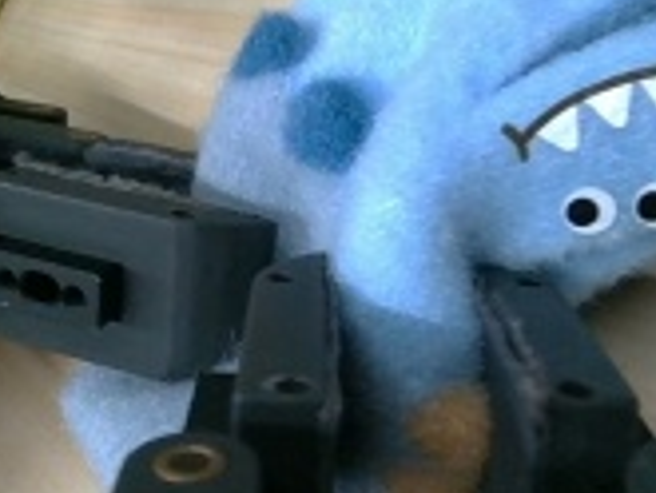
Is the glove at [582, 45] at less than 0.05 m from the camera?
nope
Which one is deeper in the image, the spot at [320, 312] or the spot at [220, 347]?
the spot at [220, 347]
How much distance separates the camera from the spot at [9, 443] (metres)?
0.181 m
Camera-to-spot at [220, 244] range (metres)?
0.113 m
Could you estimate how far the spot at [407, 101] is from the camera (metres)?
0.094 m
